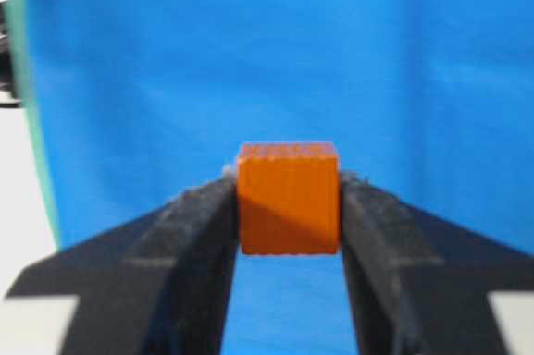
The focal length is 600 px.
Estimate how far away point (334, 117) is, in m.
0.367
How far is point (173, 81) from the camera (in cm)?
37.8
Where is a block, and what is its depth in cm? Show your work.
Position in the image: (289, 181)
Edges: (288, 143), (288, 253)
Size in the image = 253 - 143 = 110 px
Actual size ~ 2.8 cm
Depth = focal length * actual size / size in the image = 600 * 2.8 / 110 = 15.3 cm
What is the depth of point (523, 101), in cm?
34.9
